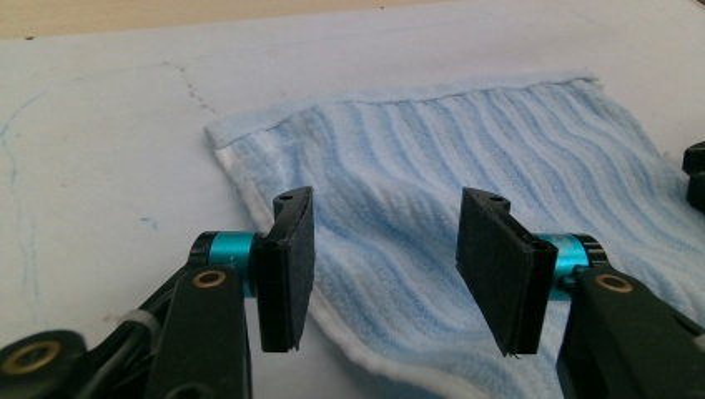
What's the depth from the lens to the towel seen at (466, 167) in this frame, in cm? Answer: 18.0
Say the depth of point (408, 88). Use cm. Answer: 20.5
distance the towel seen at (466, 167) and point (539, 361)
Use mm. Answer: 94
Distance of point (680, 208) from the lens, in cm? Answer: 19.7
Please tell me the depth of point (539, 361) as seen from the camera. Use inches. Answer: 4.6
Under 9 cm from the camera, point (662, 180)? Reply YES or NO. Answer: NO
